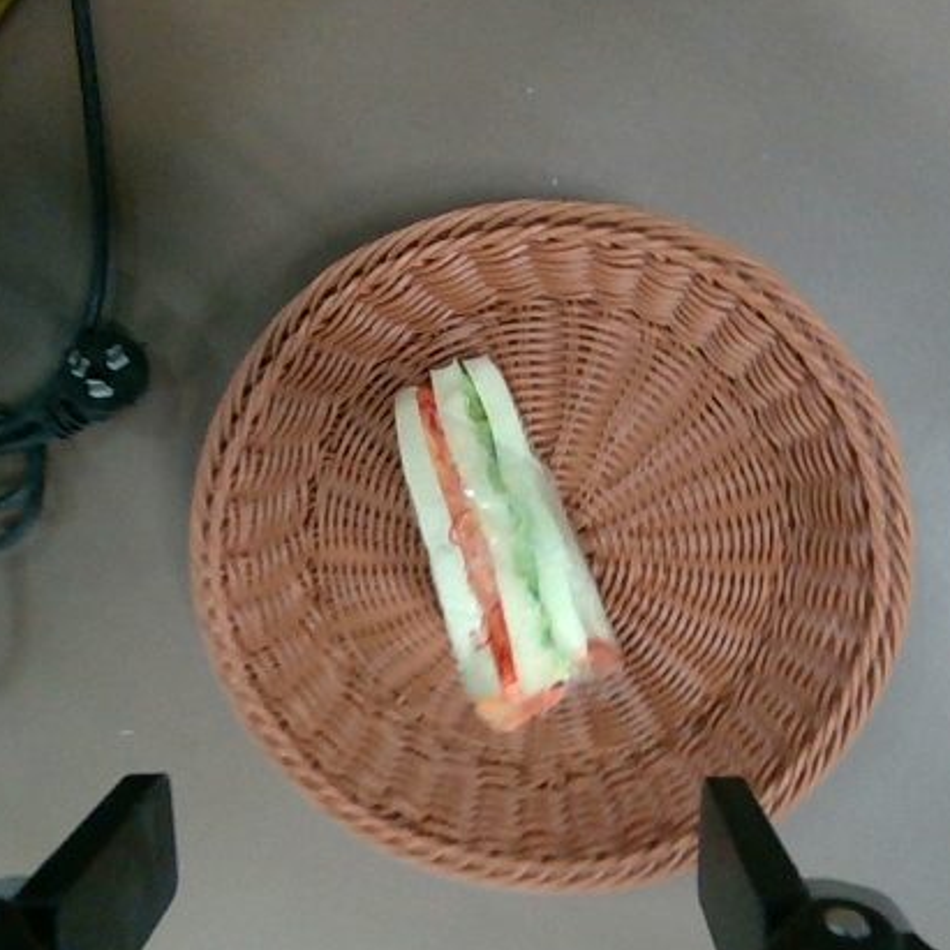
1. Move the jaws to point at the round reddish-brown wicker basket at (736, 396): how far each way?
11.2 centimetres to the right, 6.0 centimetres up
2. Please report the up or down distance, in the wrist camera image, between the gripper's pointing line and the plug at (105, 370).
7.1 centimetres up
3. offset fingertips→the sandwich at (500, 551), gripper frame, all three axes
1.0 centimetres to the right, 0.8 centimetres up, 16.2 centimetres forward
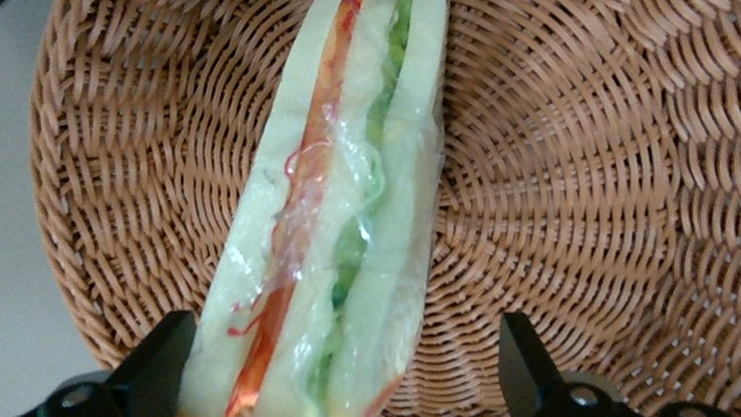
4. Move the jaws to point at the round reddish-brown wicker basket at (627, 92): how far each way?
10.0 centimetres to the right, 6.9 centimetres up
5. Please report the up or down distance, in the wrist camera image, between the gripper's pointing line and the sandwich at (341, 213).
4.1 centimetres up
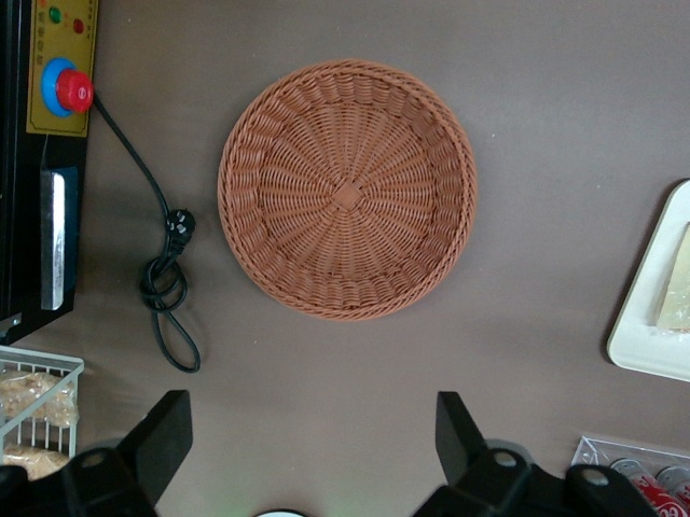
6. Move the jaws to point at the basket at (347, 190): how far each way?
1.4 centimetres to the right, 8.3 centimetres up
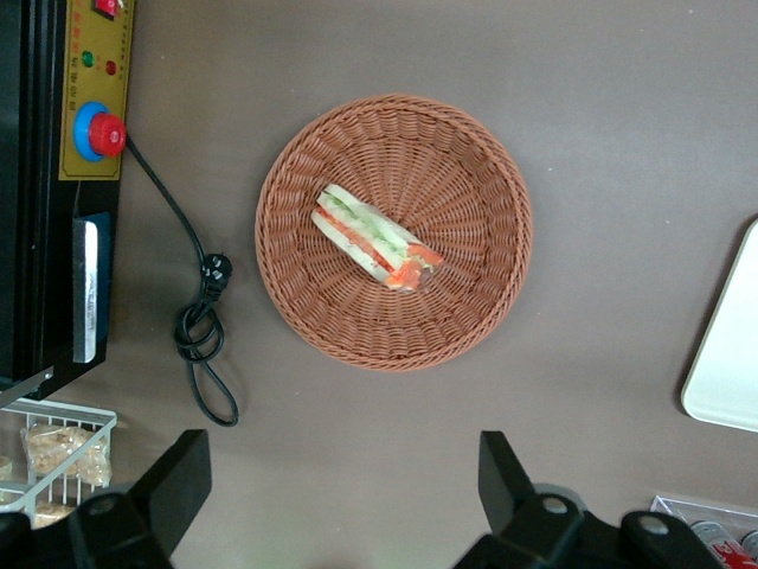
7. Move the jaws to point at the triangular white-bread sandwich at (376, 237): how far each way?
0.8 centimetres to the right, 5.6 centimetres up
